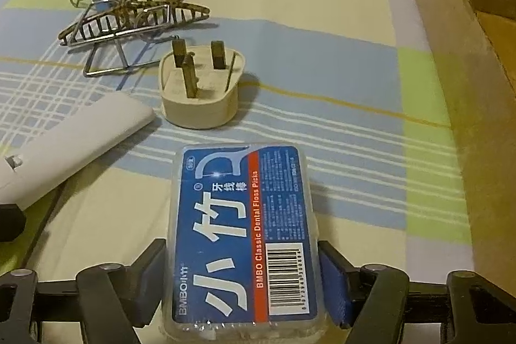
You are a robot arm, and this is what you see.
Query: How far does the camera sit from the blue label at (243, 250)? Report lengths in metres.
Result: approximately 0.126 m
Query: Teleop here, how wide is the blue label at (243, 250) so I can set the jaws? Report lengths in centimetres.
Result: approximately 4.3 cm
